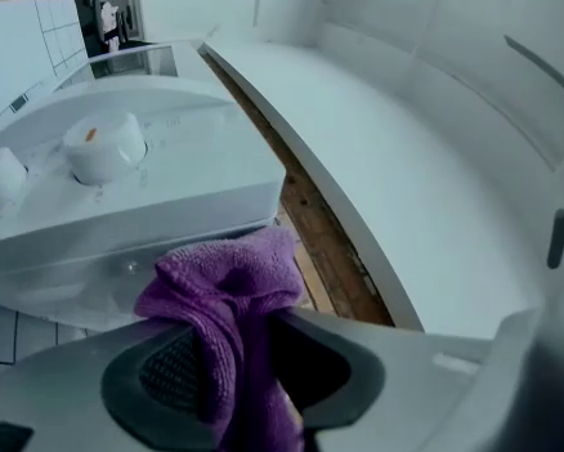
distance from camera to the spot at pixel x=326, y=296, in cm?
58.1 cm.
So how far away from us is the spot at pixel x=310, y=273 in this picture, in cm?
60.6 cm.
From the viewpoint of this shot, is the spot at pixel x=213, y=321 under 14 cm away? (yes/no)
Yes.
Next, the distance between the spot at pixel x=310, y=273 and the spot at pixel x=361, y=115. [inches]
39.9 in.
